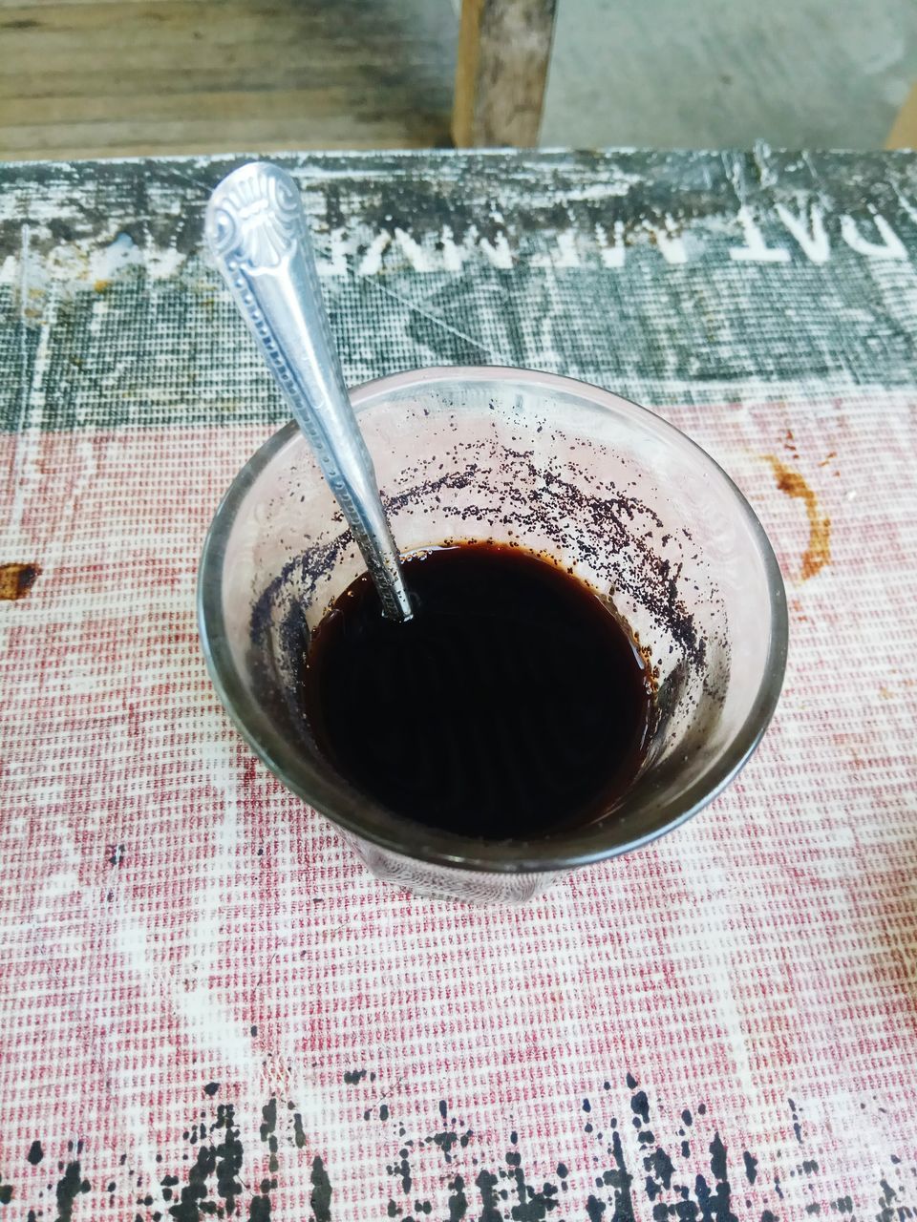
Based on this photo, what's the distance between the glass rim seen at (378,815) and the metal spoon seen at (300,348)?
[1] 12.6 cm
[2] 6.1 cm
[2] 6.1 cm
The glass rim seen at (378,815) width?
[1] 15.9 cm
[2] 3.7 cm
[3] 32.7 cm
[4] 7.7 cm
[4] 7.7 cm
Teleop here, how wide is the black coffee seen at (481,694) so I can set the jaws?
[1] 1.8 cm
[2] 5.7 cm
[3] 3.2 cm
[2] 5.7 cm
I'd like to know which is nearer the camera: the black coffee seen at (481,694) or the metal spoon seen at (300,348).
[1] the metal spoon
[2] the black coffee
[1] the metal spoon
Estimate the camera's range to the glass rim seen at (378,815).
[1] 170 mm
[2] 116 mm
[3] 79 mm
[1] 170 mm
